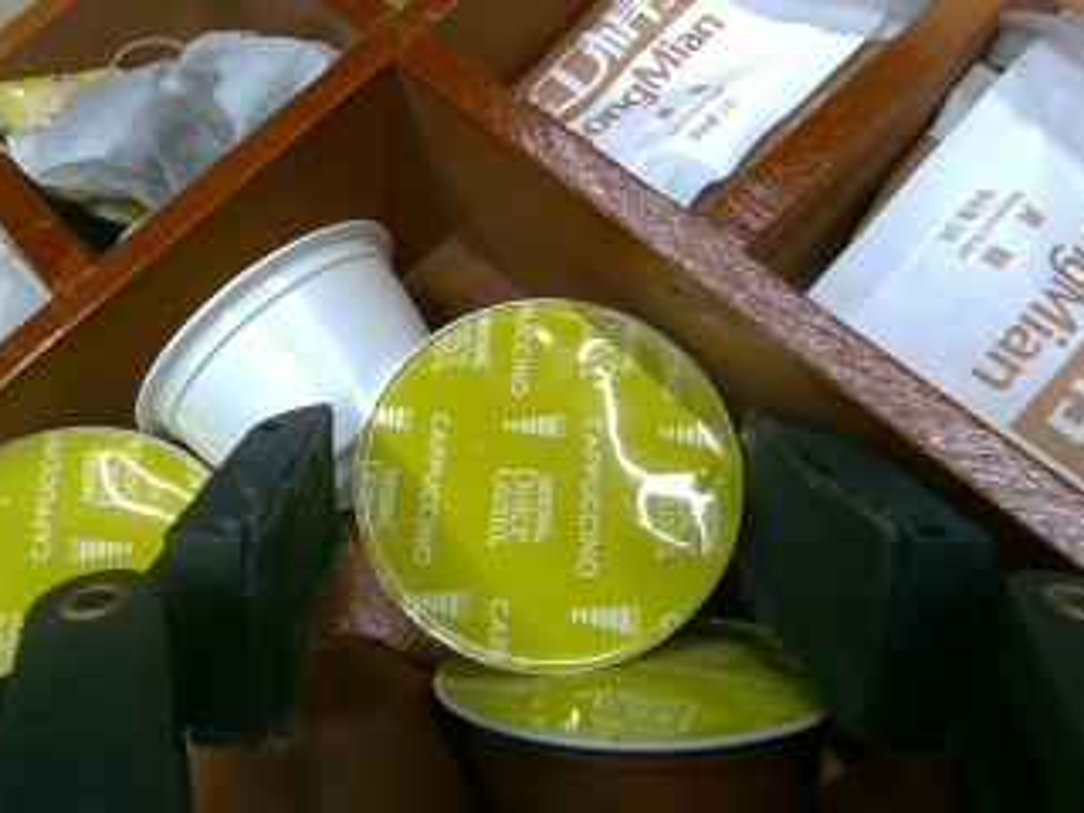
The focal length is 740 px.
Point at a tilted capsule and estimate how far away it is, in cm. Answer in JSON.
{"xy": [543, 479], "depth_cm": 9.9}
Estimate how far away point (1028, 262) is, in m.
0.096
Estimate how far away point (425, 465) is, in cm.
10.2
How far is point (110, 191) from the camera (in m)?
0.124
